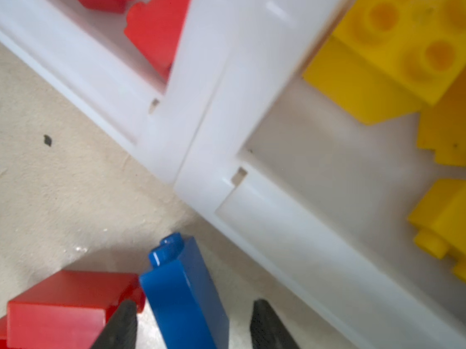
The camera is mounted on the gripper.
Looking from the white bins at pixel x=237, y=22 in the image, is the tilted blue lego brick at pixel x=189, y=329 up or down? down
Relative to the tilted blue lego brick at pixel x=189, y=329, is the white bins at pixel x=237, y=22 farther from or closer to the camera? closer
